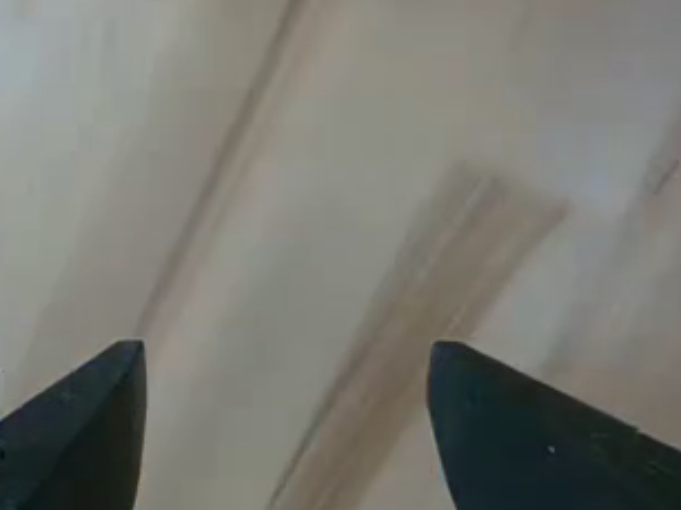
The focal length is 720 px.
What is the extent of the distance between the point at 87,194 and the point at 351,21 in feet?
0.302

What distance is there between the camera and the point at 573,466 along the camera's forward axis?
74mm

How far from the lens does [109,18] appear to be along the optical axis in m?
0.213

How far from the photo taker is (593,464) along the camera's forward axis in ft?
0.237

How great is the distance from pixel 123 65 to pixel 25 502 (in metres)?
0.176

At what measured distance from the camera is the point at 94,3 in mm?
214

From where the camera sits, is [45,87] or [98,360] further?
[45,87]

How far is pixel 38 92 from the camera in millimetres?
214

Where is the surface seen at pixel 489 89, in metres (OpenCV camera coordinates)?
(0.038, -0.043, 0.194)

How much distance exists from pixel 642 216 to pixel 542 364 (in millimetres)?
43

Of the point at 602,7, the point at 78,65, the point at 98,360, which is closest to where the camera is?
the point at 98,360

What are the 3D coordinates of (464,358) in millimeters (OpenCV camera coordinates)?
(16, 14, 102)

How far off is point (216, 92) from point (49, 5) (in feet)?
0.216

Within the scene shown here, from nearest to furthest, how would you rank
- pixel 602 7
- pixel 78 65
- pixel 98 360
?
pixel 98 360 → pixel 602 7 → pixel 78 65

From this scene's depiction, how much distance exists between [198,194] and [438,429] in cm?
11.9

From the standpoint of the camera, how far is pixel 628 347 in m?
0.184

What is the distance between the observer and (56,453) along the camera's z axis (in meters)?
0.067

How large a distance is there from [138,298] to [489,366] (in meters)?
0.130

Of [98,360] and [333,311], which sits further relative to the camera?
[333,311]

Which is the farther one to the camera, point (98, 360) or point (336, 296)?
point (336, 296)

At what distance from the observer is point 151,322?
0.202 meters

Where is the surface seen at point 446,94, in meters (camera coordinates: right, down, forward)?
(0.027, -0.043, 0.196)

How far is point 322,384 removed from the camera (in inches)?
7.62
